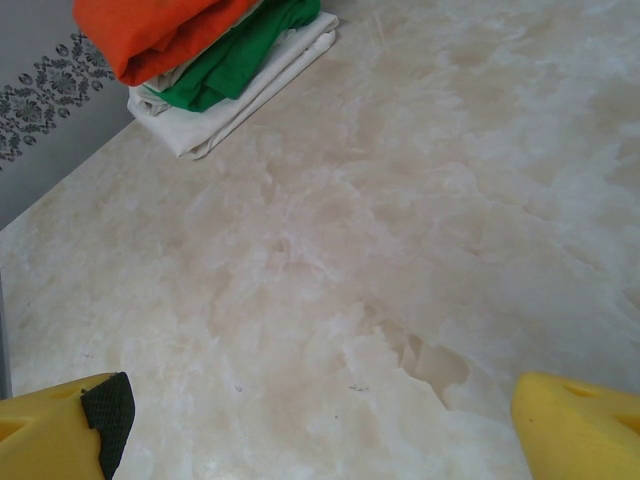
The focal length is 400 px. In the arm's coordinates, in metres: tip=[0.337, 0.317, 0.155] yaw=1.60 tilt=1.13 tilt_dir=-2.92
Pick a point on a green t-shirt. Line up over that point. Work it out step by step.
Green t-shirt: pixel (240, 55)
Where the gripper would land: (426, 465)
Gap right in the image ≈ -0.124 m
Gap up in the image ≈ 0.390 m
Image right, in the arm's axes = (cos(yaw), sin(yaw)) = (cos(1.60), sin(1.60)) = (-0.029, 1.000)
Image up, in the arm's axes = (-sin(yaw), cos(yaw)) = (-1.000, -0.029)
Move = gap right × image right + gap up × image up = -0.124 × (-0.029, 1.000) + 0.390 × (-1.000, -0.029) = (-0.386, -0.135) m
New position = tip + move = (0.337, 0.317) + (-0.386, -0.135) = (-0.049, 0.182) m
Distance to move = √((-0.386)² + (-0.135)²) = 0.409 m
Lined up already (within 0.02 m)? 0.409 ≥ 0.02, so no
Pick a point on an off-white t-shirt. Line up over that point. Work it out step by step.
Off-white t-shirt: pixel (250, 95)
Where the gripper would land: (426, 465)
Gap right in the image ≈ -0.124 m
Gap up in the image ≈ 0.355 m
Image right, in the arm's axes = (cos(yaw), sin(yaw)) = (cos(1.60), sin(1.60)) = (-0.029, 1.000)
Image up, in the arm's axes = (-sin(yaw), cos(yaw)) = (-1.000, -0.029)
Move = gap right × image right + gap up × image up = -0.124 × (-0.029, 1.000) + 0.355 × (-1.000, -0.029) = (-0.351, -0.134) m
New position = tip + move = (0.337, 0.317) + (-0.351, -0.134) = (-0.014, 0.183) m
Distance to move = √((-0.351)² + (-0.134)²) = 0.376 m
Lined up already (within 0.02 m)? 0.376 ≥ 0.02, so no
